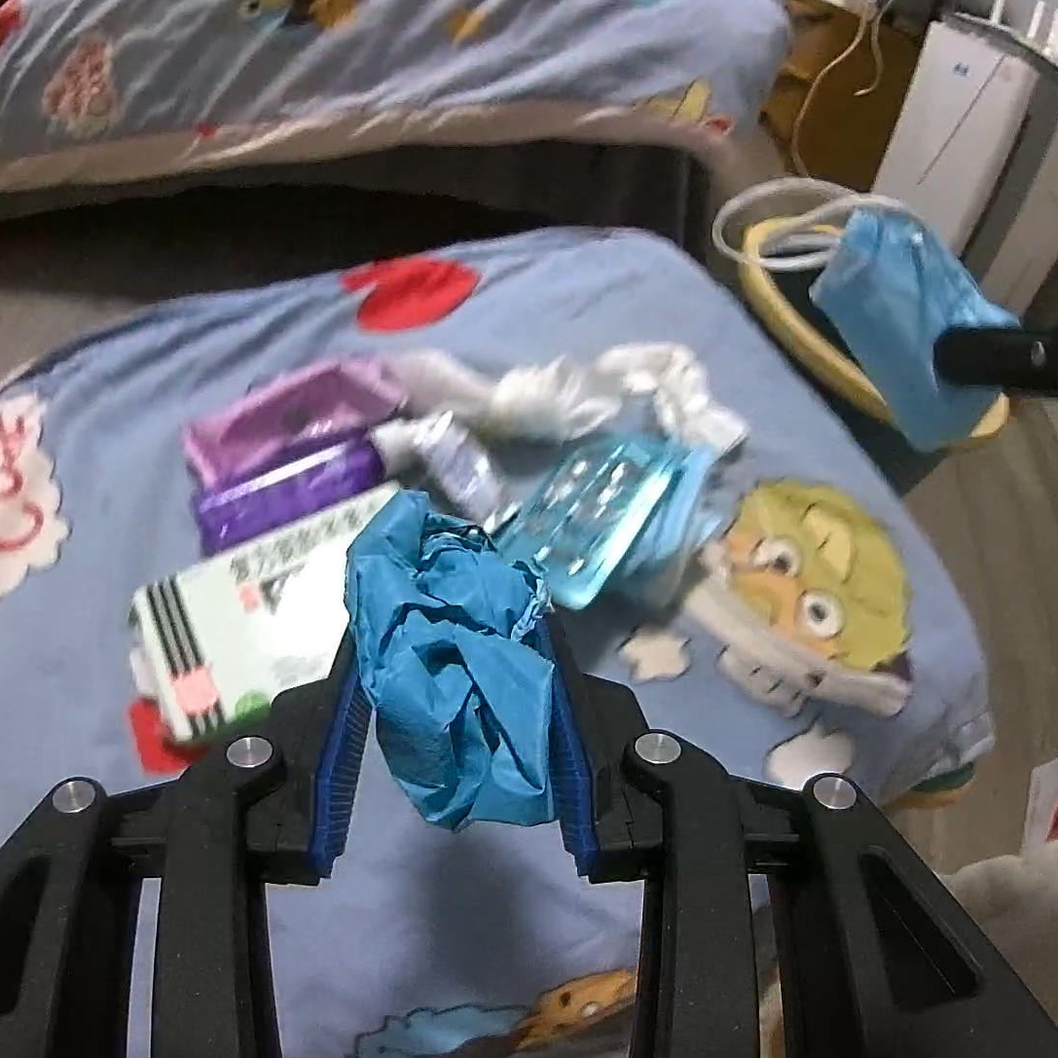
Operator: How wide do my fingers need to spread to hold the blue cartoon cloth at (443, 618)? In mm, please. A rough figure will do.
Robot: 31
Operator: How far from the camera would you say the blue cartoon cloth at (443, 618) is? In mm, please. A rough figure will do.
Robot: 114
